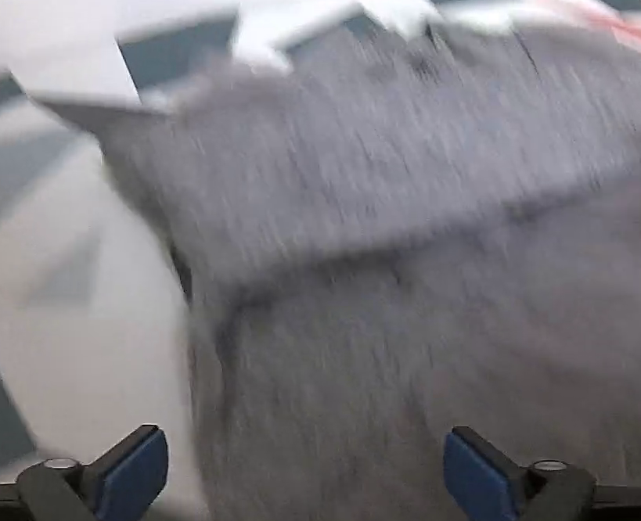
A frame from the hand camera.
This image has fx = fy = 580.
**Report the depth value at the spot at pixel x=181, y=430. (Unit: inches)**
Roughly 8.3 inches.

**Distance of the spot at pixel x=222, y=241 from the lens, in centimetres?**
Roughly 24.9 centimetres.

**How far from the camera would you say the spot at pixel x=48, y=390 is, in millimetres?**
Roughly 224 millimetres.

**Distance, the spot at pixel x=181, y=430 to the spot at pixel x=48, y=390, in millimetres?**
Roughly 64 millimetres.

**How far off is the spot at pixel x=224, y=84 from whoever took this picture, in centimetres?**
Roughly 35.9 centimetres.

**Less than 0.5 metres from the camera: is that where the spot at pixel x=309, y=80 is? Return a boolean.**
True

